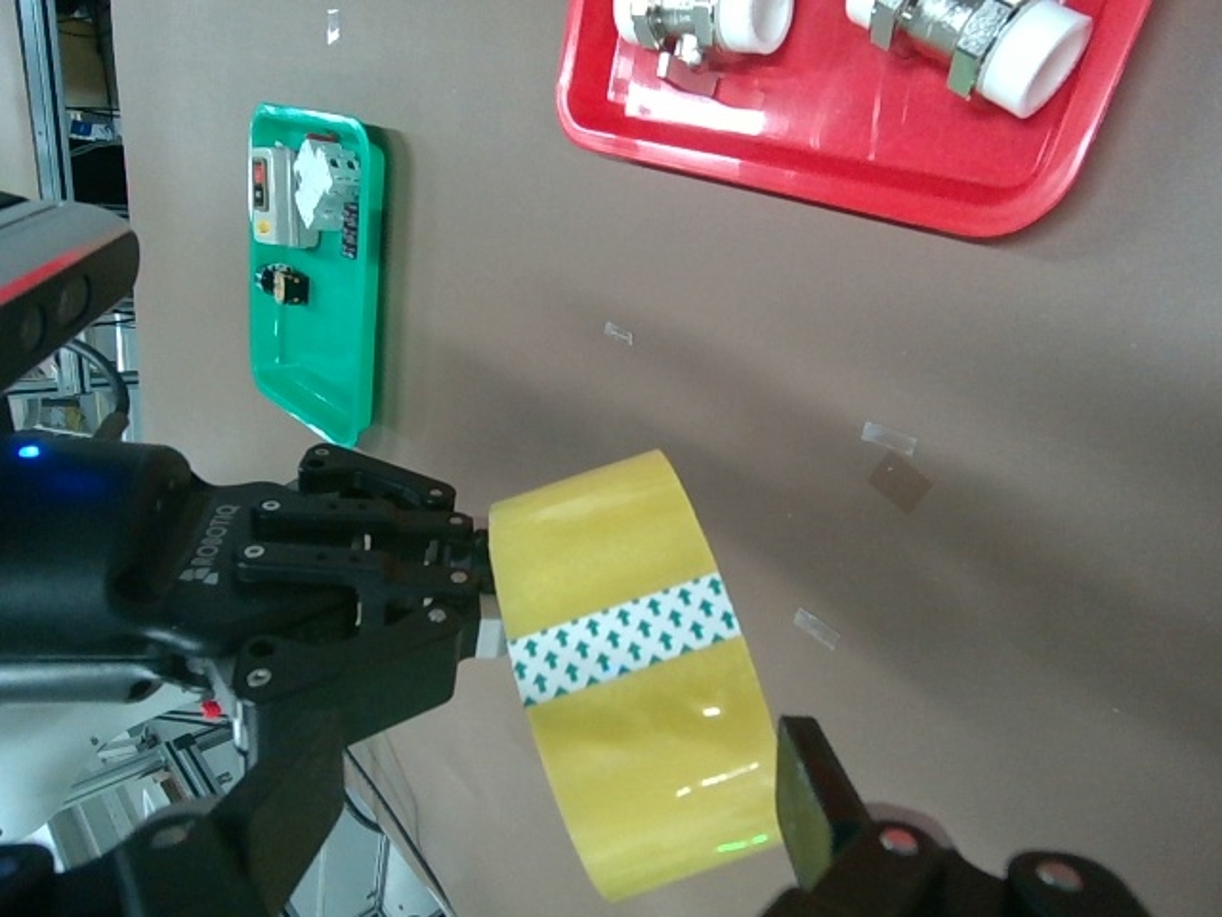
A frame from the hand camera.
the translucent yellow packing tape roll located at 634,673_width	0.063 m.
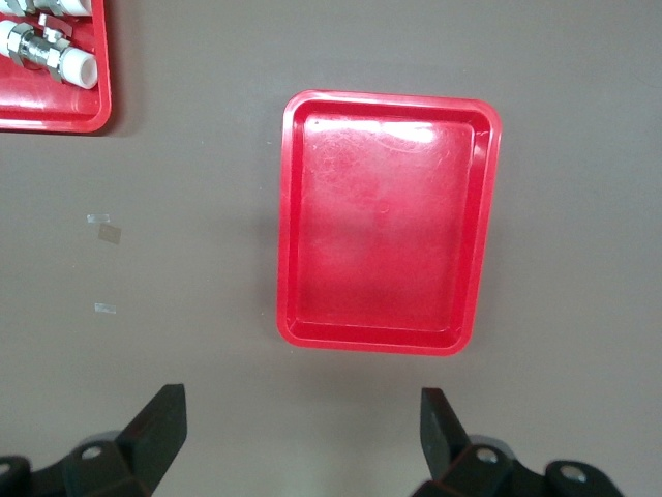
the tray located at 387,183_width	0.260 m.
